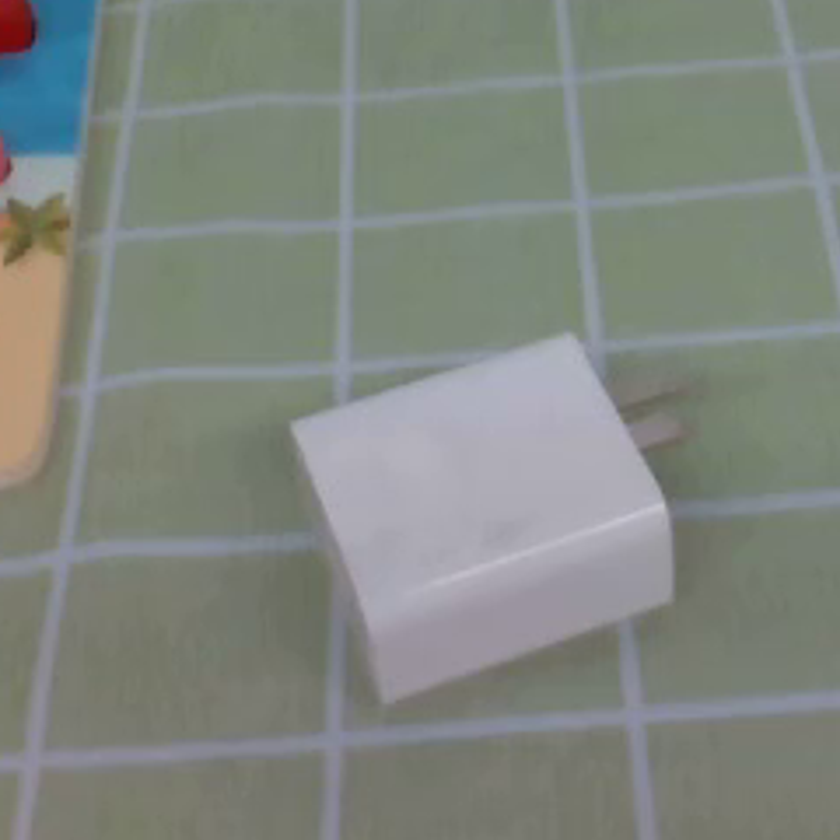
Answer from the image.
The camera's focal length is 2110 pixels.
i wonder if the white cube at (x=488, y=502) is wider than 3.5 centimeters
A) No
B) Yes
B)
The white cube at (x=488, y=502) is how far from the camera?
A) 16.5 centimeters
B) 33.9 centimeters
B)
